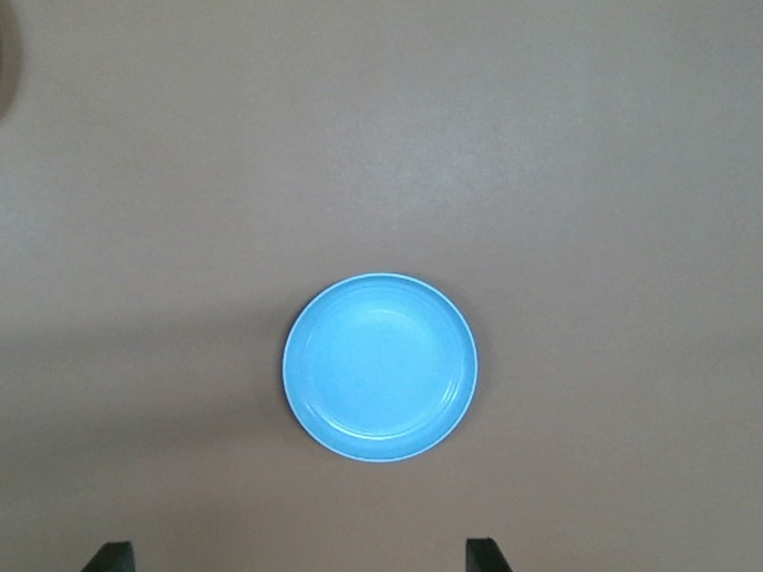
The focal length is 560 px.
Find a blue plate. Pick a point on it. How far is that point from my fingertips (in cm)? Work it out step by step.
Where the fingertips would meet: pixel (302, 548), depth ~ 16.4 cm
Blue plate: pixel (380, 369), depth ~ 58.9 cm
Ahead = object depth - fingertip depth = 58.9 - 16.4 = 42.5 cm
Right of the fingertips ~ 5.4 cm
Down from the fingertips ~ -3.3 cm
Straight-line distance = sqrt(ahead**2 + right**2 + down**2) = sqrt(42.5**2 + 5.4**2 + (-3.3)**2) = 43.0 cm
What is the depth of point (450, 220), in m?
0.56
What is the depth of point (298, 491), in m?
0.62
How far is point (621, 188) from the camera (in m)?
0.55
